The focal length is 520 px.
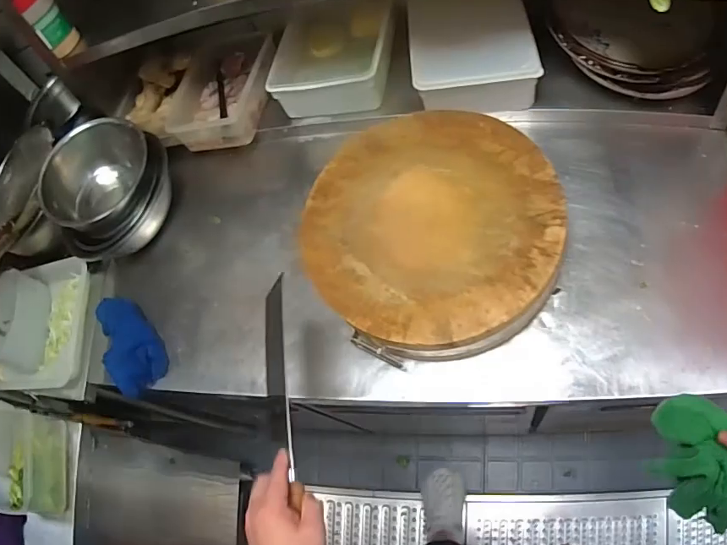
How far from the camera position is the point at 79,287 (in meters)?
0.926

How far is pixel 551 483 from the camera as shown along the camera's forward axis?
1.250m

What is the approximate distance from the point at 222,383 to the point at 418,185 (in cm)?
43.5

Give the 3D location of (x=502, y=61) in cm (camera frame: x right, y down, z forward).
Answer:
(20.4, -33.2, 74.2)

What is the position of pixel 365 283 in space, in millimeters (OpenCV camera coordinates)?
(2, 14, 684)

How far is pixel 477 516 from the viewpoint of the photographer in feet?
4.221

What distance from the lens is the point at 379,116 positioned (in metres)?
0.911

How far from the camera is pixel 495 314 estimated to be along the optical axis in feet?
2.038

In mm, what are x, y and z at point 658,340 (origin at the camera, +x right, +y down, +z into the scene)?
(415, 95, 647)

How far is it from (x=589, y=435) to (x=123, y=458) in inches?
45.28

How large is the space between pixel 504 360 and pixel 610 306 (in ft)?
0.573

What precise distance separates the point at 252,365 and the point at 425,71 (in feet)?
1.761

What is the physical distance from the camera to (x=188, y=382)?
826 mm

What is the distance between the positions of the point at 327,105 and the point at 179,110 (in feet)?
1.059

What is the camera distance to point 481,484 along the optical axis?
133.0 centimetres

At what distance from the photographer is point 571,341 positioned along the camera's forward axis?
2.248 ft

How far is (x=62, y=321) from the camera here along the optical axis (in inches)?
37.34
